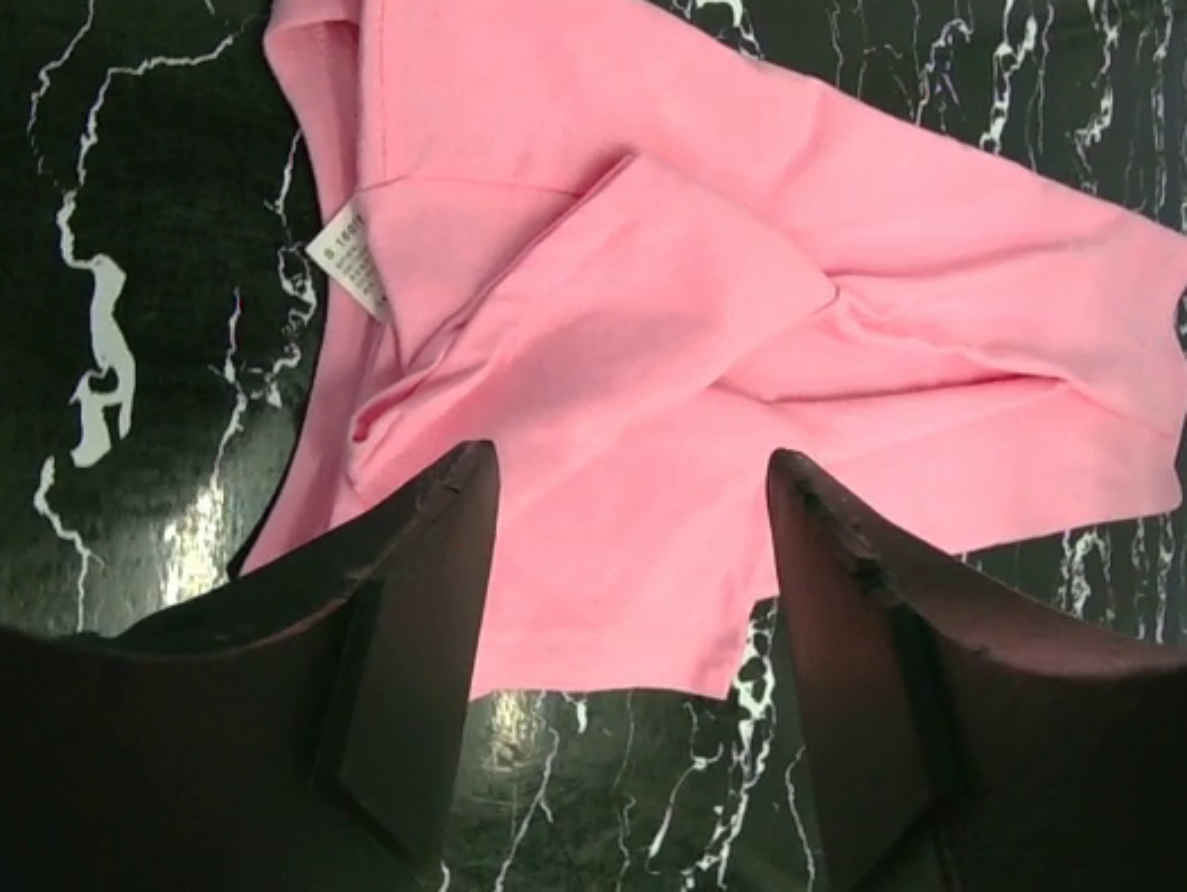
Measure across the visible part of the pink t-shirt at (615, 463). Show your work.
Actual span ≈ 26.2 cm
Endpoints: (513, 688), (793, 74)
Span in the image = √((793 − 513)² + (688 − 74)²) = 675 px
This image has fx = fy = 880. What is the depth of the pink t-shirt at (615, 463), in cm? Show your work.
Distance = focal length × actual span ÷ span in the image = 880 × 26.2 ÷ 675 = 34.2 cm
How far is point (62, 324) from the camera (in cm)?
21.5
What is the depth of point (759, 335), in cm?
34.1
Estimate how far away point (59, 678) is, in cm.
4.1
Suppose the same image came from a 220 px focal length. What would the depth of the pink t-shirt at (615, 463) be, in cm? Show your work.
Distance = focal length × actual span ÷ span in the image = 220 × 26.2 ÷ 675 = 8.5 cm
